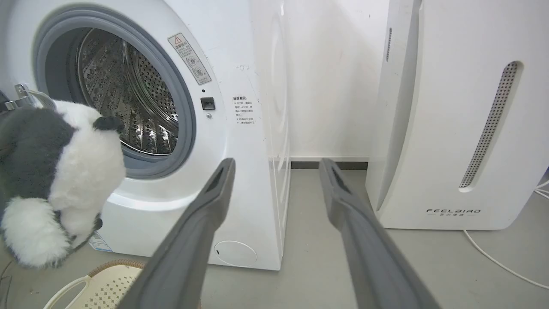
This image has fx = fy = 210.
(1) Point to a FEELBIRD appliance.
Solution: (x=450, y=128)
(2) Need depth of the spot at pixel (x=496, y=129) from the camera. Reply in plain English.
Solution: Around 44.3 cm.
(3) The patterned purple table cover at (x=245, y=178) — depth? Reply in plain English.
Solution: This photo doesn't show any patterned purple table cover.
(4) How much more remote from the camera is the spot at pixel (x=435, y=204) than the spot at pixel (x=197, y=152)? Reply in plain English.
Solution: By about 15.4 cm.
